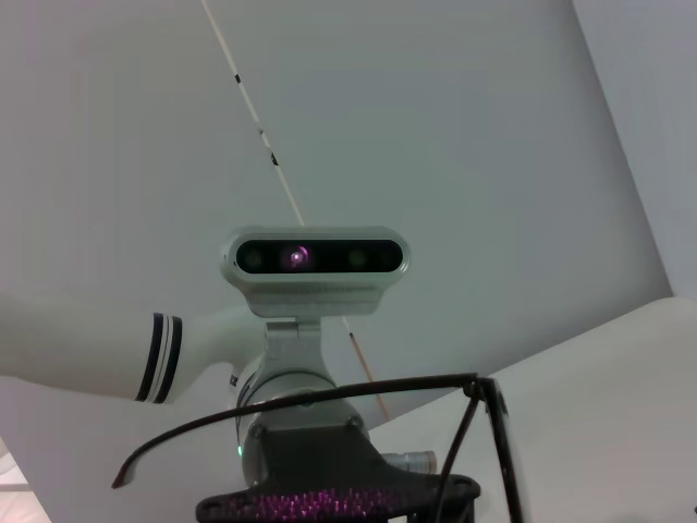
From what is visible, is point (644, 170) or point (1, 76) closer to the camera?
point (1, 76)

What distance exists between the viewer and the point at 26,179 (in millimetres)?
635

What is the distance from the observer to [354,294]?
0.320 meters

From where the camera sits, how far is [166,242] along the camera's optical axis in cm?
67.0

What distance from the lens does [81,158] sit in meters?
0.641

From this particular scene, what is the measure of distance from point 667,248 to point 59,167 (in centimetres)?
65.7

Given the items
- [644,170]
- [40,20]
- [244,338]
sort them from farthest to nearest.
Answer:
1. [644,170]
2. [40,20]
3. [244,338]

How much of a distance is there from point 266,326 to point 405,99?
42.4 centimetres

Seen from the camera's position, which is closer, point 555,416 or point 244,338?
point 244,338

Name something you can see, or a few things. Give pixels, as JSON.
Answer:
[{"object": "glasses", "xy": [326, 396]}]

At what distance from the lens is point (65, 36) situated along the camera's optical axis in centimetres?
61.8

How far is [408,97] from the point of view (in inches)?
27.19

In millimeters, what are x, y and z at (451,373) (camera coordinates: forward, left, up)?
(771, -111, -129)

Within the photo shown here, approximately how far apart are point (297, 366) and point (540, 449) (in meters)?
0.354

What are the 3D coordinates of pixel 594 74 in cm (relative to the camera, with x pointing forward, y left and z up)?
(73.0, -26.1, 20.7)

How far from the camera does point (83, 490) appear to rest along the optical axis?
695 millimetres

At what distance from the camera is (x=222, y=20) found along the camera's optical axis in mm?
639

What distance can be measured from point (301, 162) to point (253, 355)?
34.7 cm
